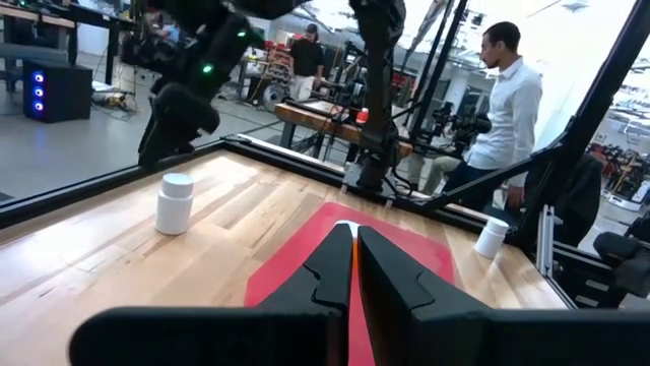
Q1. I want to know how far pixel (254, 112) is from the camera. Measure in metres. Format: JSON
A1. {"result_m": 4.30}

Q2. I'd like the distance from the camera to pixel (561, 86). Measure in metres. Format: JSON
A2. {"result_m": 3.59}

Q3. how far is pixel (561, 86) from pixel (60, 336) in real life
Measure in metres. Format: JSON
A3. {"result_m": 4.51}

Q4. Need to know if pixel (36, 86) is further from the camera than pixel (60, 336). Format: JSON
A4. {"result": true}

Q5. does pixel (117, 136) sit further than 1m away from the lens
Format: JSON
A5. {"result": true}

